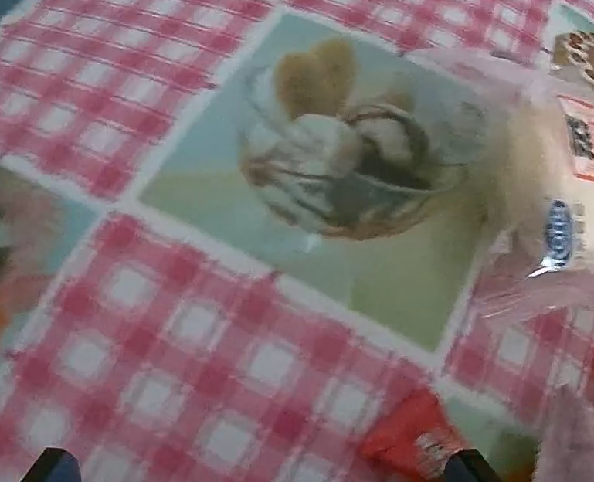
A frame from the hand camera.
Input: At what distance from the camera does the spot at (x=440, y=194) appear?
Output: 17.0cm
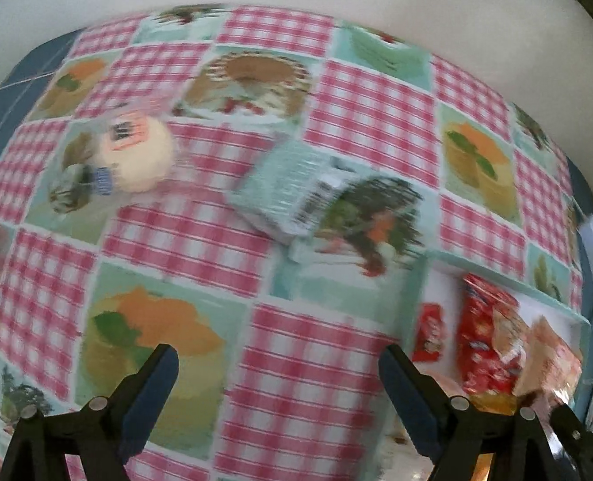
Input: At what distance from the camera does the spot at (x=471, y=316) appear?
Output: 16.0cm
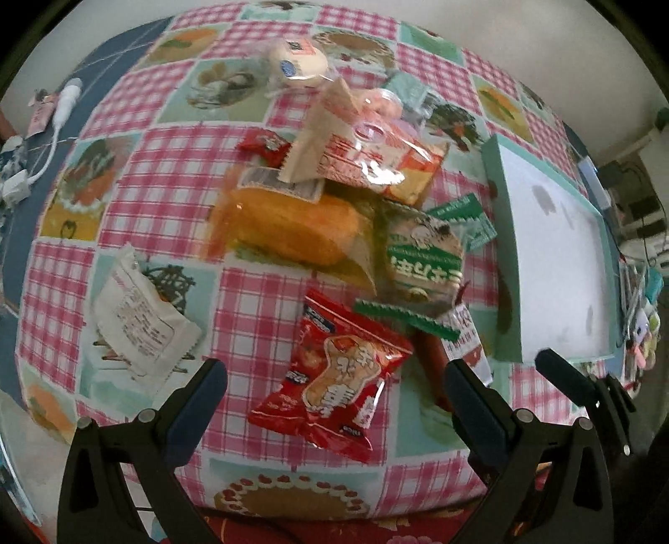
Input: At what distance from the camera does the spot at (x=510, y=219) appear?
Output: 17.7cm
